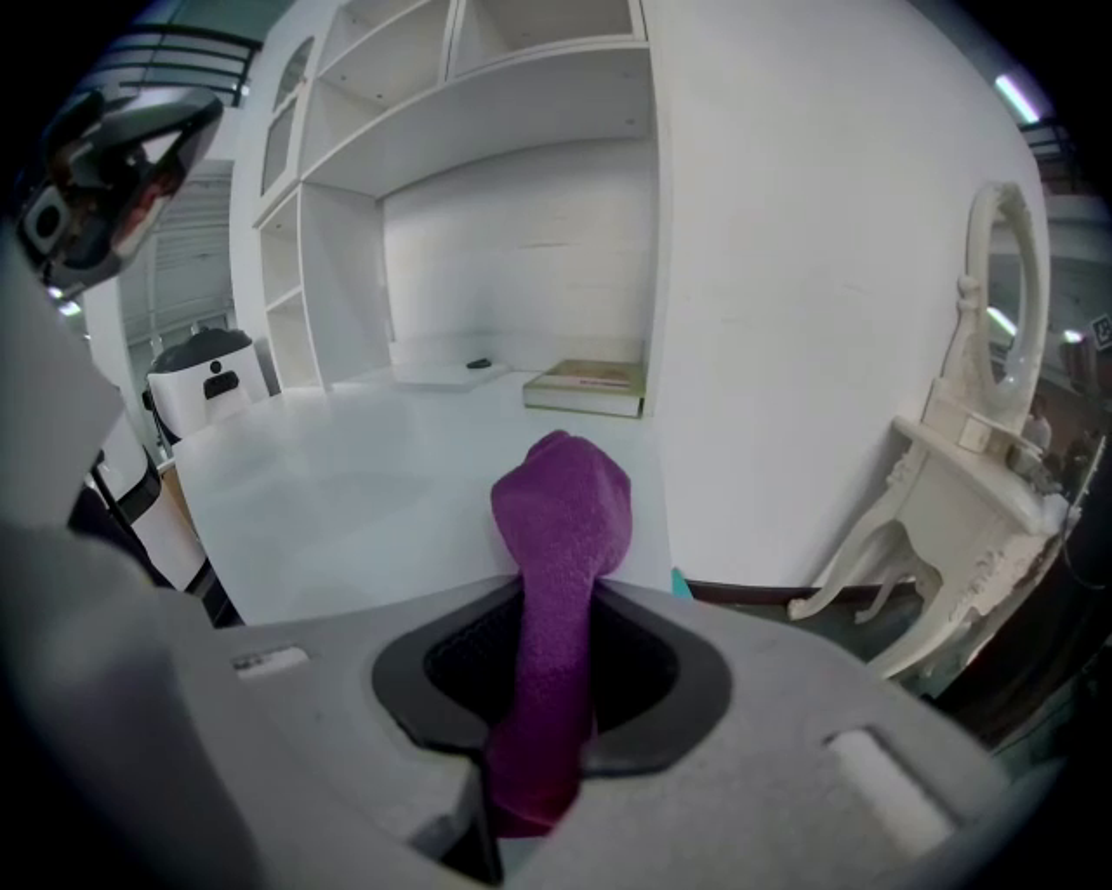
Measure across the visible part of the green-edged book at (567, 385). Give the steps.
Physical span: about 15.4 cm
Opposite edges: (527, 382), (643, 391)
Span in the image = sqrt((643 - 527)^2 + (391 - 382)^2) = 116 px
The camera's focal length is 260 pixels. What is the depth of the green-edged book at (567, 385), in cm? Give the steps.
Distance = focal length * physical span / span in the image = 260 * 15.4 / 116 = 34.5 cm
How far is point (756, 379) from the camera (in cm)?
47.8
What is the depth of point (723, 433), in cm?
55.1
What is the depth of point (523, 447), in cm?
25.6
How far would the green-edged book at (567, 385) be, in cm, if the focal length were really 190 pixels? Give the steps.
Distance = focal length * physical span / span in the image = 190 * 15.4 / 116 = 25.2 cm
